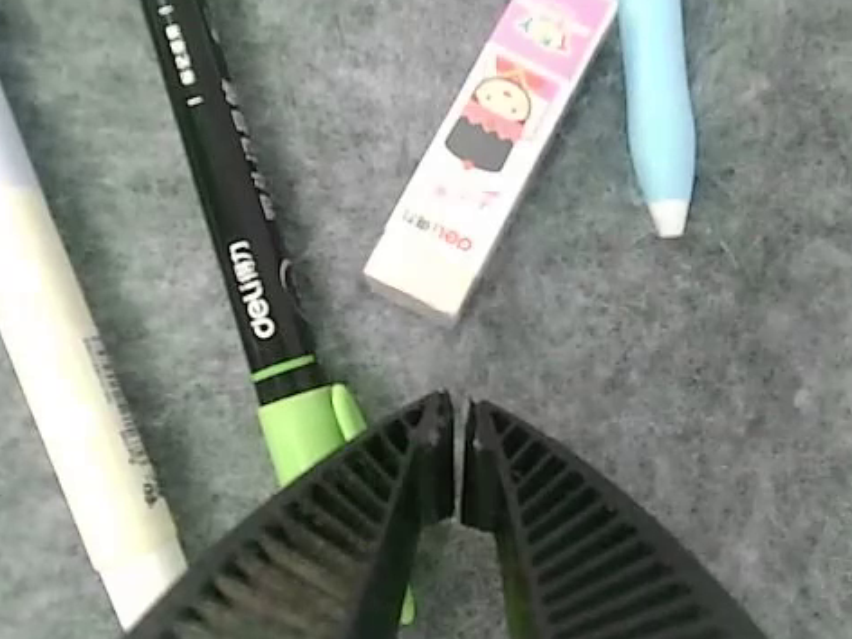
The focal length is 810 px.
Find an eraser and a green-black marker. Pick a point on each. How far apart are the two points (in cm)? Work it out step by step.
Eraser: pixel (464, 188), depth ~ 12.6 cm
Green-black marker: pixel (309, 414), depth ~ 12.4 cm
Difference across the image ~ 4.2 cm
Depth difference = 12.6 - 12.4 = 0.2 cm
Distance = sqrt(difference across the image**2 + depth difference**2) = sqrt(4.2**2 + 0.2**2) = 4.2 cm
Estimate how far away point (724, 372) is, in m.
0.14
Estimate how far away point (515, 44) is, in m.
0.13
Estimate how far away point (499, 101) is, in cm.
12.8
